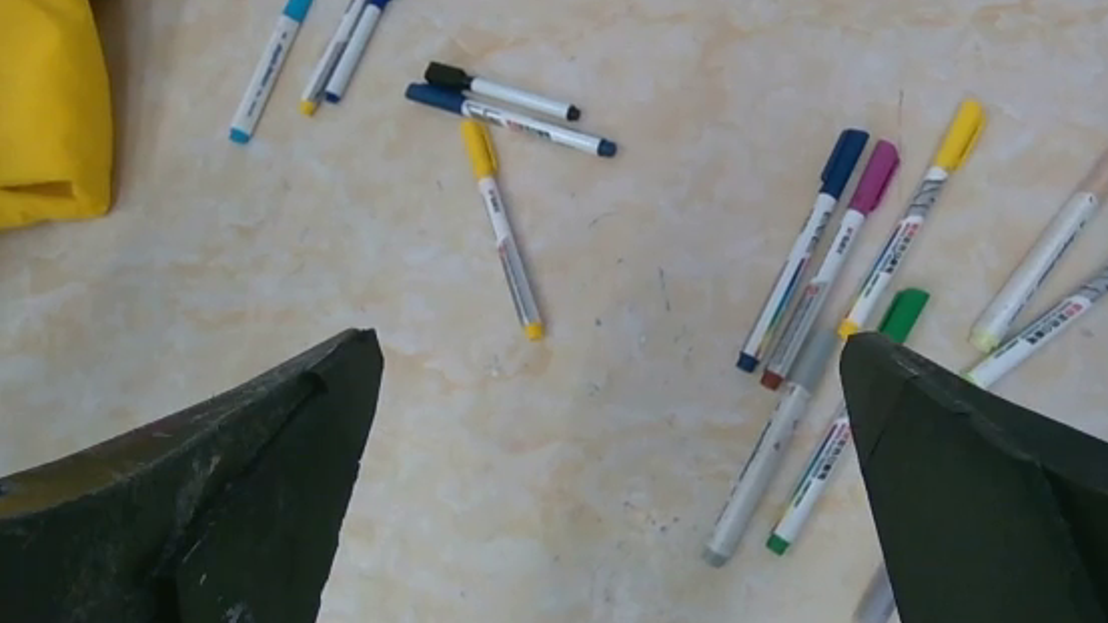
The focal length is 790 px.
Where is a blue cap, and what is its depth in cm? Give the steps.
Location: (848, 149)
Edge pixels: (826, 194), (857, 131)
Size in pixels = sqrt((857 - 826)**2 + (194 - 131)**2) = 70 px
Physical size ~ 3.8 cm
Distance from the camera = focal length * physical size / size in pixels = 790 * 3.8 / 70 = 42.9 cm
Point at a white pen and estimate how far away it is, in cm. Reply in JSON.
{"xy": [247, 115], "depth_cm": 51.0}
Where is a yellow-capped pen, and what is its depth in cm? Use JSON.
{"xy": [475, 131], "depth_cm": 46.5}
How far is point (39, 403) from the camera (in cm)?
47.9
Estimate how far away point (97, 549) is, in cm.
6.9
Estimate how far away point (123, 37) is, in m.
0.571
